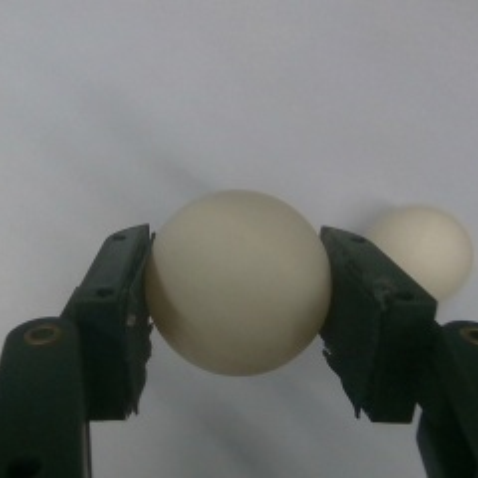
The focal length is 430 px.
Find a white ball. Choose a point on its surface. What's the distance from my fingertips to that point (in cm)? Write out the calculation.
Where the fingertips would meet: at (224, 263), depth ≈ 11.2 cm
White ball: at (419, 234), depth ≈ 16.0 cm
Forward = object depth − fingertip depth = 16.0 − 11.2 = 4.8 cm
Right of the fingertips ≈ 7.6 cm
Down from the fingertips ≈ -0.8 cm
Distance = √(forward² + right² + down²) = √(4.8² + 7.6² + (-0.8)²) = 9.0 cm
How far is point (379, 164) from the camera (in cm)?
21.2
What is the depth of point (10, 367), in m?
0.062
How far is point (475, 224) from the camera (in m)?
0.206
